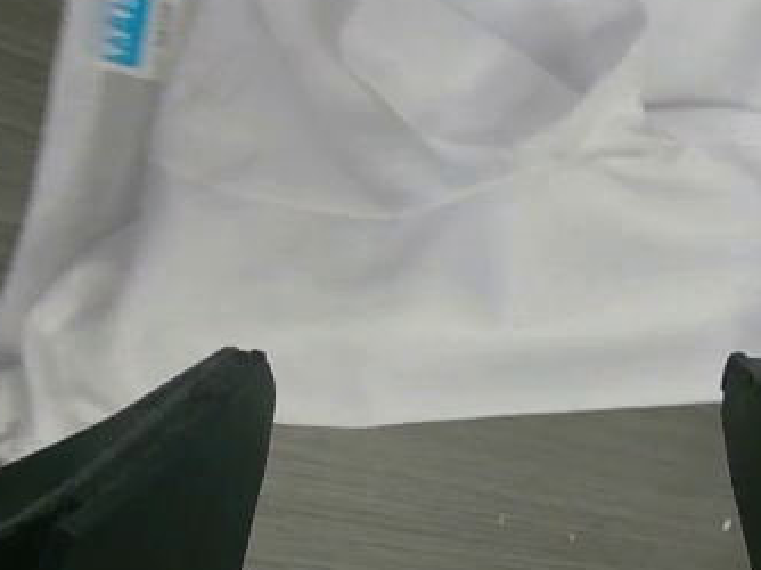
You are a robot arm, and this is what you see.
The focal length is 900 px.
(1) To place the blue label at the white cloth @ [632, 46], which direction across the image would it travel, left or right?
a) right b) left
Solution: a
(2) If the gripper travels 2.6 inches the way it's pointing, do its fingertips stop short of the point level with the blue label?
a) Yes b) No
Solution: a
